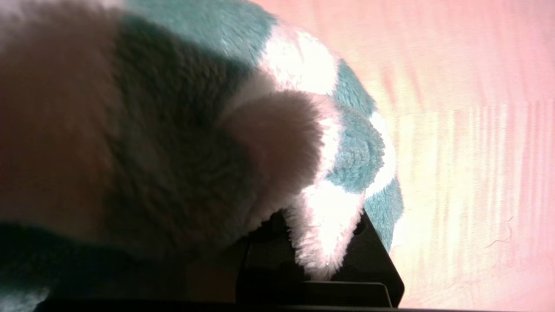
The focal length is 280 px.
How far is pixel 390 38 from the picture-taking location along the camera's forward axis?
190 mm

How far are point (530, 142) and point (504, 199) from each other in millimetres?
52

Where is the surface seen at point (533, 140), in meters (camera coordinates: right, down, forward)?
(0.208, -0.016, 0.227)

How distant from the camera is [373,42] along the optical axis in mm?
187

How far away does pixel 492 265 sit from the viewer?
223 millimetres

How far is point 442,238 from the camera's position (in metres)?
0.208

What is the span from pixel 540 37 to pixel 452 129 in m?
0.111

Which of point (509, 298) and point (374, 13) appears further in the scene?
point (509, 298)

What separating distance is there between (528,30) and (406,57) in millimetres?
114

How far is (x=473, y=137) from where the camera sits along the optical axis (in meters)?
0.211

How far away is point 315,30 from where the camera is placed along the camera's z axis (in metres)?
0.175

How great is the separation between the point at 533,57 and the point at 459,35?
2.91 inches

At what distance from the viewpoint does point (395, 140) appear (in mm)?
194

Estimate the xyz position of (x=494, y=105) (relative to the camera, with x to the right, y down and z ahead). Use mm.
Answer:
(168, -42, 215)

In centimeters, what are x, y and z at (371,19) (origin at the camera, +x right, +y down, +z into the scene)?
(6.2, -9.4, 18.6)

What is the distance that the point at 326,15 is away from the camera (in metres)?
0.178

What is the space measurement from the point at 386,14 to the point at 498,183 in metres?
0.157

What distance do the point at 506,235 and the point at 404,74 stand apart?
157 millimetres

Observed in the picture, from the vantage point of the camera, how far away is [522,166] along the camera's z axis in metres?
0.225
